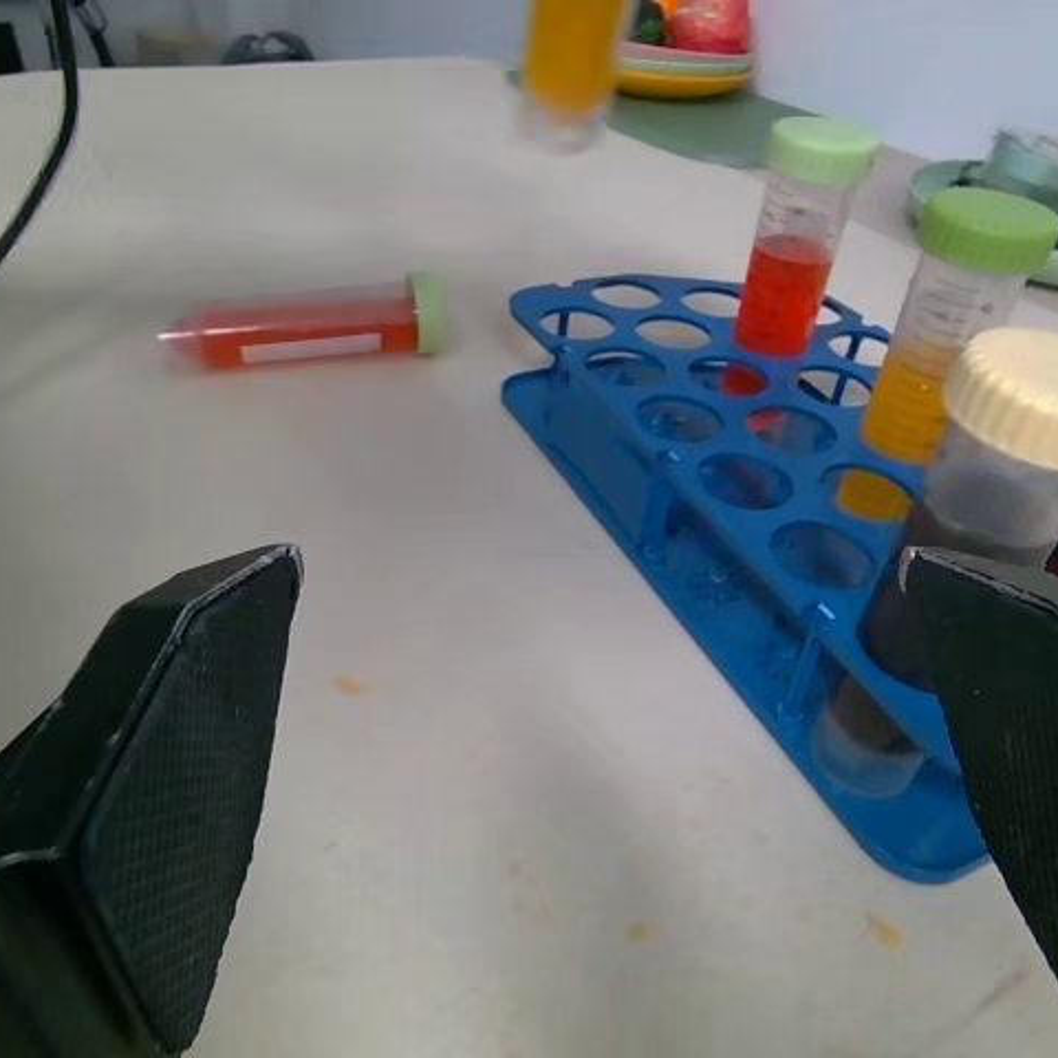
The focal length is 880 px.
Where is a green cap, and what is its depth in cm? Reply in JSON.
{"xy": [984, 230], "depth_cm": 22.1}
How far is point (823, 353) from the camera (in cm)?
31.8
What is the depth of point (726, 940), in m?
0.19
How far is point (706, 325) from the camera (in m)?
0.33
